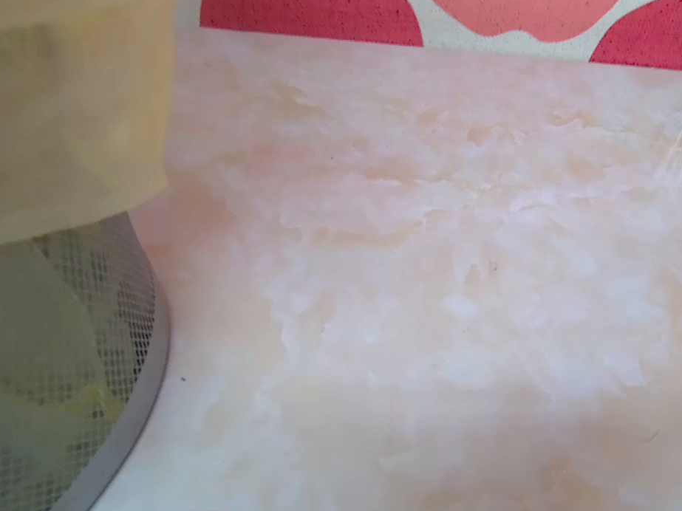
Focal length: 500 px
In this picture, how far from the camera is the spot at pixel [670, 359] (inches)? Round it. approximately 8in
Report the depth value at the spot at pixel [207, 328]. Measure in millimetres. approximately 243mm
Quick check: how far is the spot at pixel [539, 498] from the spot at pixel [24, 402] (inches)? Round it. approximately 7in
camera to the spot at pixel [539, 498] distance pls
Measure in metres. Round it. approximately 0.18m
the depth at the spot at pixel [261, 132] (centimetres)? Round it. approximately 34cm
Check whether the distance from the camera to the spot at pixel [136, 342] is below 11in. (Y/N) Y
